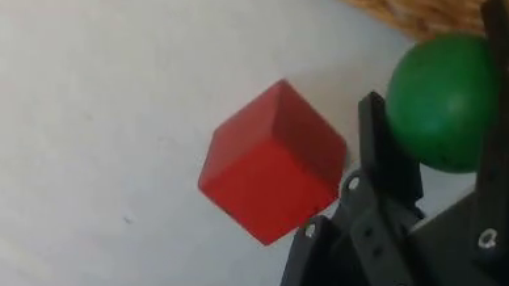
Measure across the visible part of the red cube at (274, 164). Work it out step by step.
True size ≈ 6.8 cm
Opposite edges: (227, 212), (322, 117)
Size in pixels = √((322 - 227)² + (212 - 117)²) = 134 px
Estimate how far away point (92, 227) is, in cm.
45.9
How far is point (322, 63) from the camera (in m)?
0.387
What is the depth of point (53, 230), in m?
0.461
